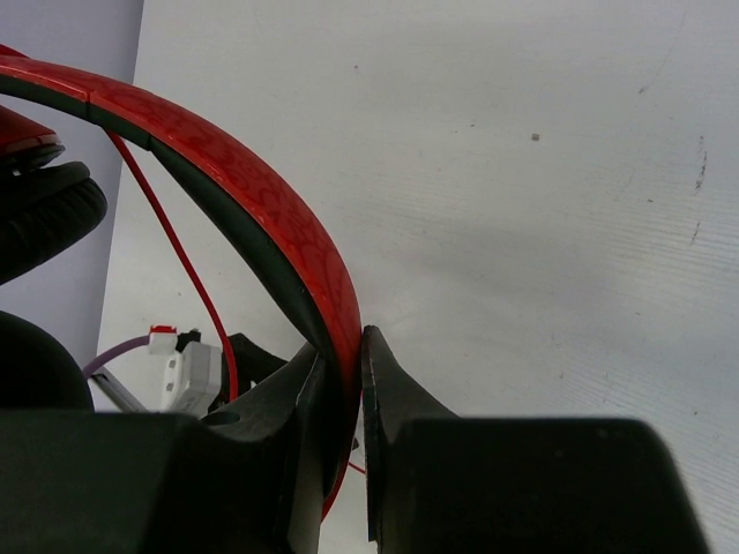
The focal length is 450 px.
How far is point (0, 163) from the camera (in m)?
0.12
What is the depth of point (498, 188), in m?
0.36
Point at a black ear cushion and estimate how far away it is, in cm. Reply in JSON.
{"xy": [54, 204], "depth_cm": 12.8}
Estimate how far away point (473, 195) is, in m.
0.38
